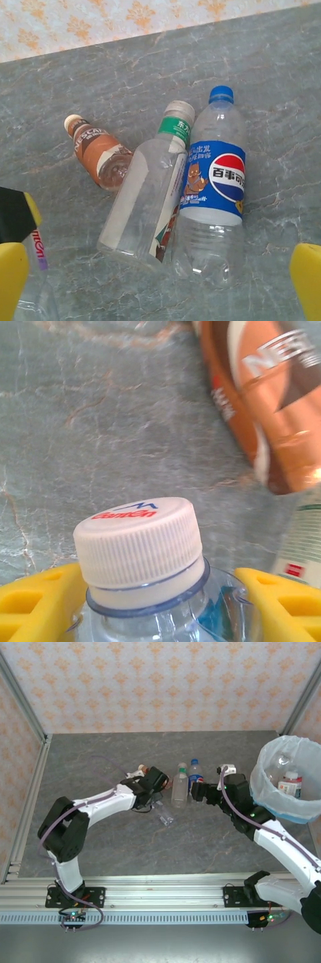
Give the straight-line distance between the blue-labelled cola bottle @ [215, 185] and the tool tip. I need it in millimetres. About 174 mm
